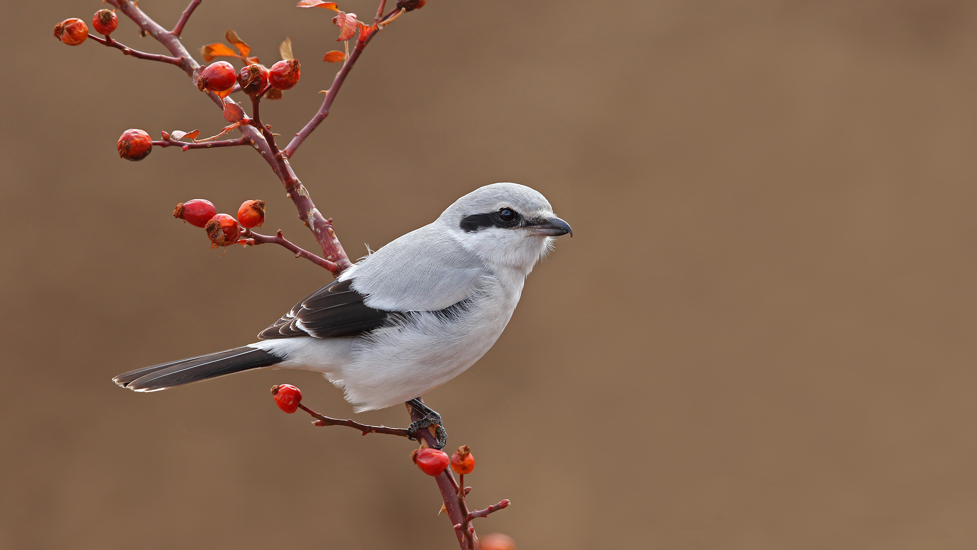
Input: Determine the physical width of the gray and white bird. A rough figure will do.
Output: Approximately 90 millimeters.
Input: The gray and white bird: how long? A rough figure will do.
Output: Approximately 225 millimeters.
